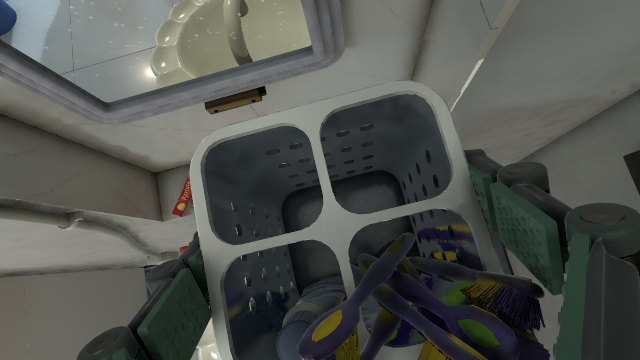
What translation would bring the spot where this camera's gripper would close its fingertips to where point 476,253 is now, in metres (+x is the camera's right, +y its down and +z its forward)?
(0.056, 0.012, -0.018)

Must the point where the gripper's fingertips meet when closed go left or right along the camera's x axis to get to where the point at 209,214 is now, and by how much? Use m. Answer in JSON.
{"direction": "left", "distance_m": 0.057}

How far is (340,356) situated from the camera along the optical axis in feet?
0.329

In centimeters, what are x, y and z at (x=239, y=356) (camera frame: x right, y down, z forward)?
(-3.4, 7.4, 15.2)

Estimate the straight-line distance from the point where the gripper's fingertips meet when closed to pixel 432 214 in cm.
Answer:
7.1

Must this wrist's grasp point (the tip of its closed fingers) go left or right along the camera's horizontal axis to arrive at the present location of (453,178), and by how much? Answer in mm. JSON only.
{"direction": "right", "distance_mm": 46}

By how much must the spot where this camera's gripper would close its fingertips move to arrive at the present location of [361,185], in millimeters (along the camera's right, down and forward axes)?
(23, -15, 114)

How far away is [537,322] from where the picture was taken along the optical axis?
0.099m

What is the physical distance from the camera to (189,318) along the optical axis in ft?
0.446

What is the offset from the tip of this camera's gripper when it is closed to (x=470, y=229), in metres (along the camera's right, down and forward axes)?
(0.052, 0.001, -0.021)

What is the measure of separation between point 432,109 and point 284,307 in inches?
5.94

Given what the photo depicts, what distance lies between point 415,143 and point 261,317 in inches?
4.93

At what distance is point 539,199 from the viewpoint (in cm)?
11.0

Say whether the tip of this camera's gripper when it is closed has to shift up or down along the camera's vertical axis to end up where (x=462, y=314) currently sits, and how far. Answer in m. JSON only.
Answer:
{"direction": "down", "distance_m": 0.025}

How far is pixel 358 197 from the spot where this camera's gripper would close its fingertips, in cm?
11.4

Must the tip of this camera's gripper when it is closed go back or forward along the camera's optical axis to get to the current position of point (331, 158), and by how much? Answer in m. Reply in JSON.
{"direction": "forward", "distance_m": 0.062}

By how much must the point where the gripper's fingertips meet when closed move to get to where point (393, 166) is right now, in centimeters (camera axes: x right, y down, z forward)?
(4.4, -2.9, 9.5)

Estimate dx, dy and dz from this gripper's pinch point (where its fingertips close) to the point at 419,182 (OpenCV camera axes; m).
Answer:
(0.051, -0.017, 0.050)

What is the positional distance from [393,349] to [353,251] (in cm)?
13.5

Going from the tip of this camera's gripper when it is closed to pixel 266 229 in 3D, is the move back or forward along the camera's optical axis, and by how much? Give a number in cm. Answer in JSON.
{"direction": "forward", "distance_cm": 7.0}
